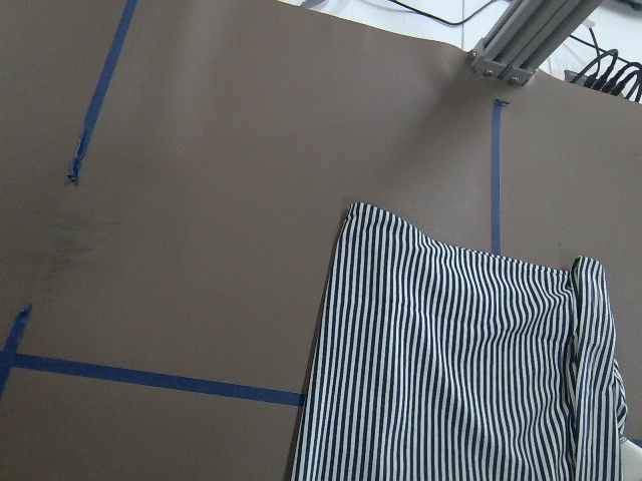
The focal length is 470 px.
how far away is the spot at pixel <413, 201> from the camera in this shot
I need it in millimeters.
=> The depth is 462 mm.
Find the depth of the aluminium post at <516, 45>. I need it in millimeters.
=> It's roughly 486 mm from the lens.
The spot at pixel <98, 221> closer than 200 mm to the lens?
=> no
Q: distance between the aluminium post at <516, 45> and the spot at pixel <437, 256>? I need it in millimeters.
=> It's about 241 mm.
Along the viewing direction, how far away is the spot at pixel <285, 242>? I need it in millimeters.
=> Its depth is about 421 mm.
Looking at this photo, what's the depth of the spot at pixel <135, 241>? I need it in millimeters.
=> The camera is 392 mm from the spot at pixel <135, 241>.
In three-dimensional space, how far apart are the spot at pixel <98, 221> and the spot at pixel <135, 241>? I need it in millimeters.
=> Around 35 mm.
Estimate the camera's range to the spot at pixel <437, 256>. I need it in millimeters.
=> Looks like 444 mm.
